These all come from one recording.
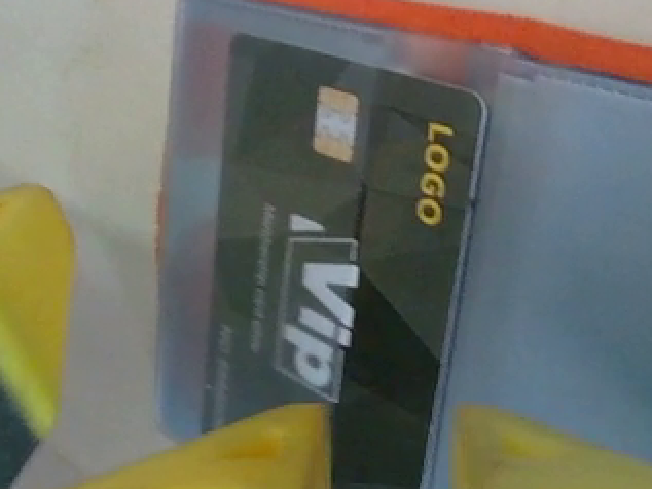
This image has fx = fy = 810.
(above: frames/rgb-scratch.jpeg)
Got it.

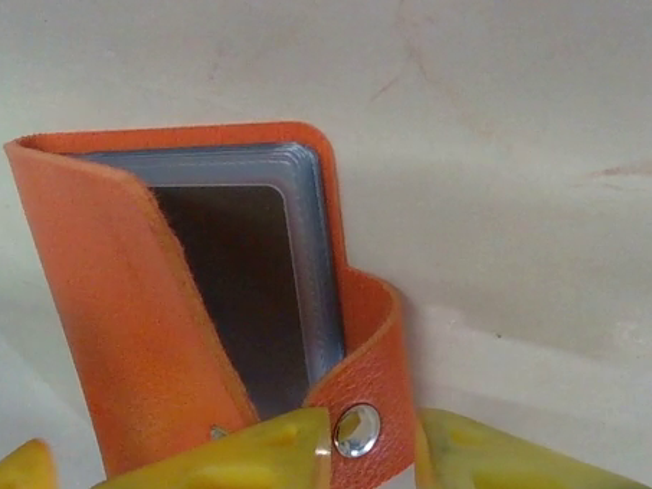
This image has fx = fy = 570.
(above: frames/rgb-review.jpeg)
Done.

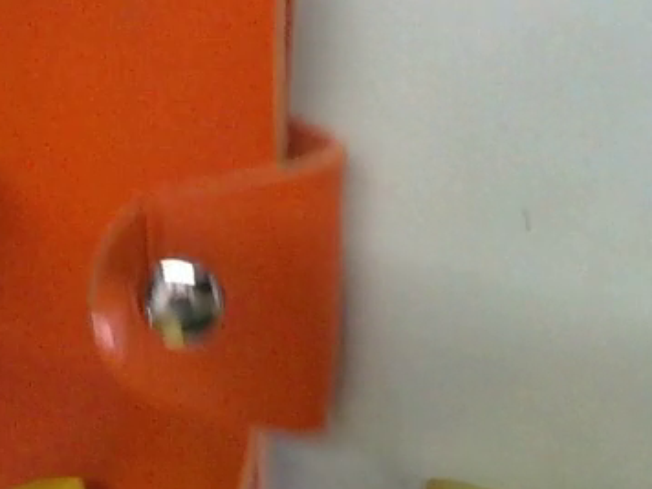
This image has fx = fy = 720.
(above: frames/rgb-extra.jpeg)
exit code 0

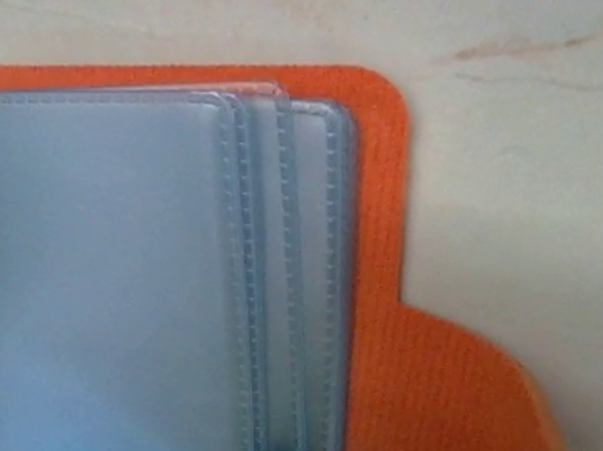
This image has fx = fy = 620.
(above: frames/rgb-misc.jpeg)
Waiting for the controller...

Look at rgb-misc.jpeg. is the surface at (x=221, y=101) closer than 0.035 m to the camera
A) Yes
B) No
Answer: B
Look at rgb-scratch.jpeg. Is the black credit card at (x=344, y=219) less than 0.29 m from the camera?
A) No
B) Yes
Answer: B
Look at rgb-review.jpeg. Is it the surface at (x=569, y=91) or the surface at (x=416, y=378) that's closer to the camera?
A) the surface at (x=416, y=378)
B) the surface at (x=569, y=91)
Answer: B
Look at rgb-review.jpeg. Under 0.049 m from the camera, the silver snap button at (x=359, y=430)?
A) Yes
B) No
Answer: B
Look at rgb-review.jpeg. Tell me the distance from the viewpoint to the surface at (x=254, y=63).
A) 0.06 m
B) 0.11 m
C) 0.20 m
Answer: B
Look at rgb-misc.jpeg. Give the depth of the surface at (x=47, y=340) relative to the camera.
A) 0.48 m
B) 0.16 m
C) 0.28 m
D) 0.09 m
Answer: D
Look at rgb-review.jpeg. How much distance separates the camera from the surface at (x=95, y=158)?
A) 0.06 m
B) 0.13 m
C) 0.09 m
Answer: B
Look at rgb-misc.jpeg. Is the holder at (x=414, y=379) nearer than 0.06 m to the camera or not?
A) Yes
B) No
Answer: B
